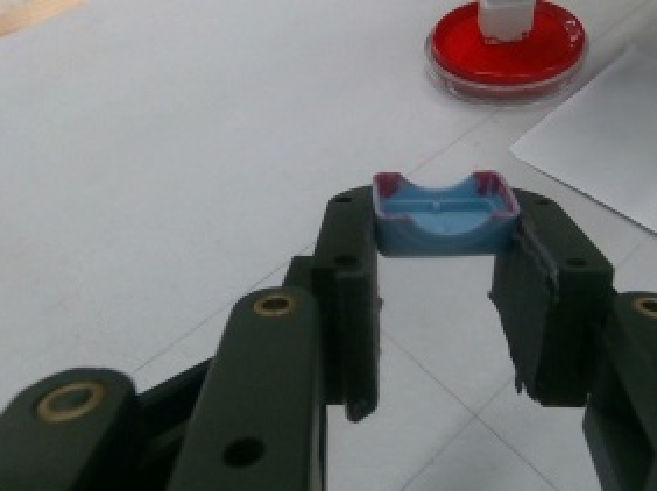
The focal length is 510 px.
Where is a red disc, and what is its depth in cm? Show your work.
Position in the image: (520, 63)
Endpoints: (429, 46), (585, 41)
Size in the image = √((585 − 429)² + (46 − 41)²) = 156 px
Actual size ≈ 7.5 cm
Distance = focal length × actual size ÷ size in the image = 510 × 7.5 ÷ 156 = 24.5 cm
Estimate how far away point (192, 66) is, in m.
0.28
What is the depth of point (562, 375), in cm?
8.9
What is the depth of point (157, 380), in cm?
16.3
